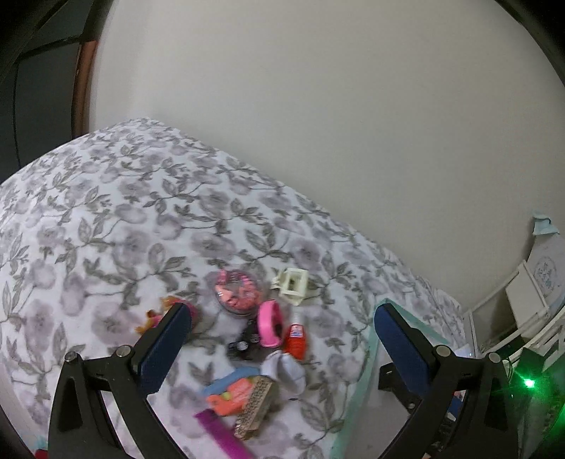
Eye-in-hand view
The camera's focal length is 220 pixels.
* **deeper object, point (x=460, y=315) vs point (x=444, y=342):** point (x=460, y=315)
* **depth at point (x=237, y=86) (centimetres):** 46
* **deeper of point (x=443, y=263) and point (x=423, y=370):** point (x=443, y=263)
* **point (x=268, y=347) vs point (x=399, y=75) nearer camera:** point (x=268, y=347)
